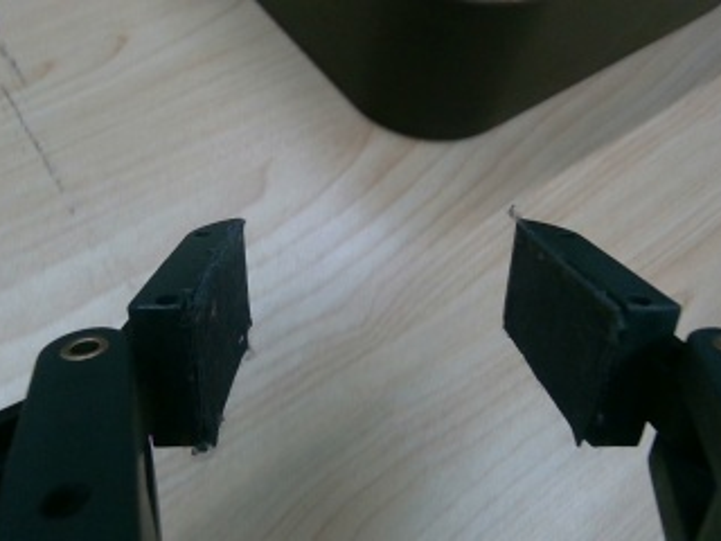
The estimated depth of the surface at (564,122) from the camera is 21.8cm.
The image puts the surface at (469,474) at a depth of 14.6cm.
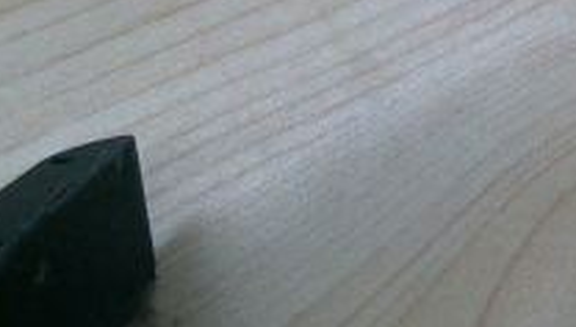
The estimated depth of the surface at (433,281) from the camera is 9.4cm.
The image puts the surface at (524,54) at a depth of 10.8cm.
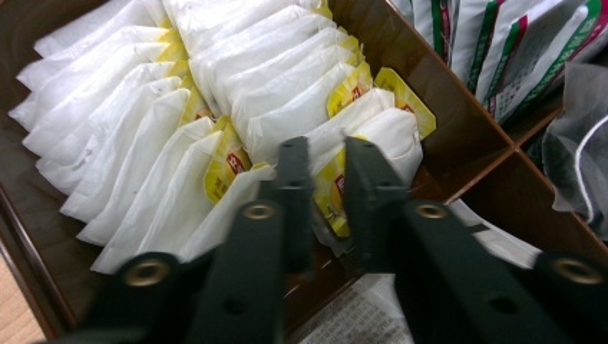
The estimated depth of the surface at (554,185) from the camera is 9.2cm.
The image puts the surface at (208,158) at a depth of 10.6cm.
